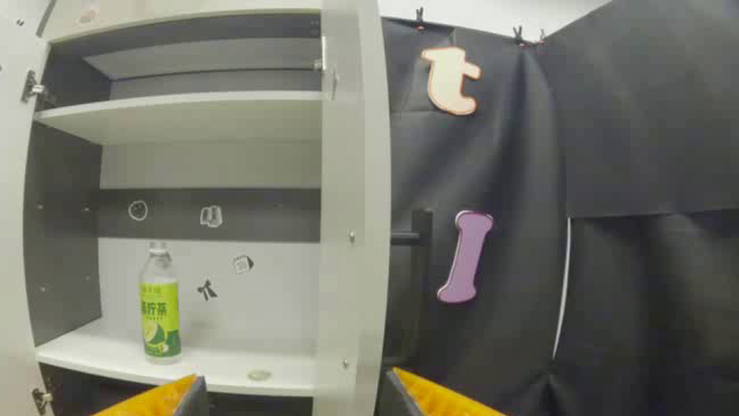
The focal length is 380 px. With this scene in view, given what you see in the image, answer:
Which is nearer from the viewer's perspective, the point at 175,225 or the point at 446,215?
the point at 175,225

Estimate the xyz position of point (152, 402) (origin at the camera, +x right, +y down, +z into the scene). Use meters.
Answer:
(-0.074, 0.079, 0.096)

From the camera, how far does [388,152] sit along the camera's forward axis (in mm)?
211

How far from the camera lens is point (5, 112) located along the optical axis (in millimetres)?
294

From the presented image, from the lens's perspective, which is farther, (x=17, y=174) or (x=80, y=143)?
(x=80, y=143)

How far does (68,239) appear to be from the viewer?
1.656 ft

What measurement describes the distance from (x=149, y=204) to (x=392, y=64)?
85.4cm

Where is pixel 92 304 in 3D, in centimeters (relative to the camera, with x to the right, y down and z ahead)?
(-57.5, 22.8, 58.5)

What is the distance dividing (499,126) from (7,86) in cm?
122.5

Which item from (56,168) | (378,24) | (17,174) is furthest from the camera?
(56,168)

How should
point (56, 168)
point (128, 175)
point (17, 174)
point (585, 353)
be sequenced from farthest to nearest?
point (585, 353)
point (128, 175)
point (56, 168)
point (17, 174)

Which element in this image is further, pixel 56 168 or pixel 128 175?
pixel 128 175

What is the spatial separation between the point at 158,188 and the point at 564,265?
121.1cm

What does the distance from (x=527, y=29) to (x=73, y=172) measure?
1.549 m

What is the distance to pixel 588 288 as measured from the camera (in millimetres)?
1001

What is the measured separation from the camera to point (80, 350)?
42.0 centimetres

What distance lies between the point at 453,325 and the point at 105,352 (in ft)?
3.024

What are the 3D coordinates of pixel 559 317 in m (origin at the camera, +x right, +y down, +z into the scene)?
(0.676, 0.392, 1.088)

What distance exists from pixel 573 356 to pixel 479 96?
99.8 cm

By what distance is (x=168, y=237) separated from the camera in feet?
2.235

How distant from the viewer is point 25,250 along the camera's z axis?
36.8 centimetres

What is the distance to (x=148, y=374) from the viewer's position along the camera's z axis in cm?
40.7

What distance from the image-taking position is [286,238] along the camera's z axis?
2.405 ft
